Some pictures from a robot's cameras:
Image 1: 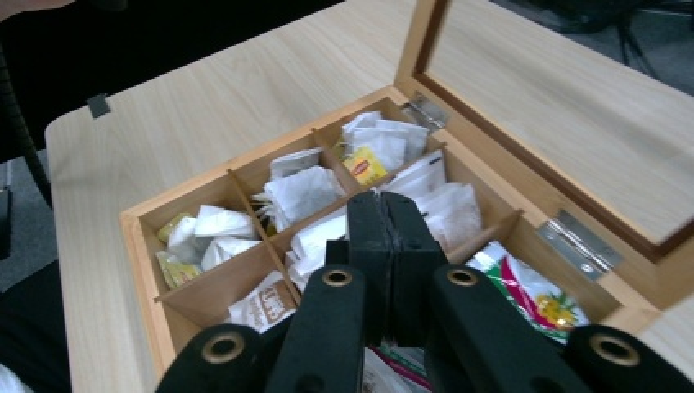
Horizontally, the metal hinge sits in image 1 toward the right.
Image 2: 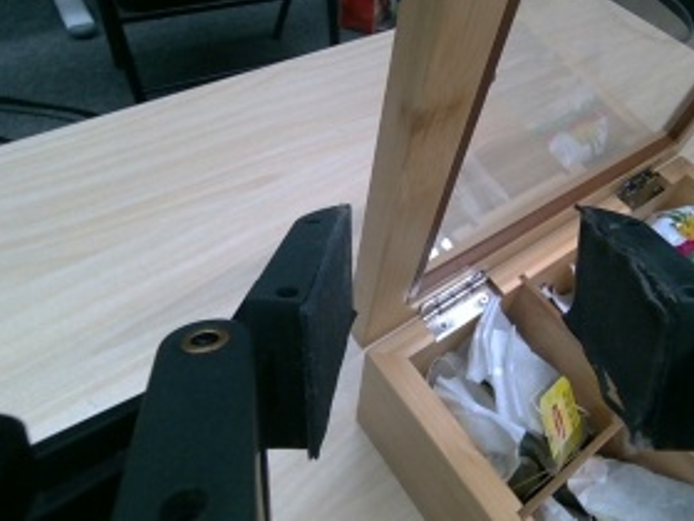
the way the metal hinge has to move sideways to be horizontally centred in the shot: left.
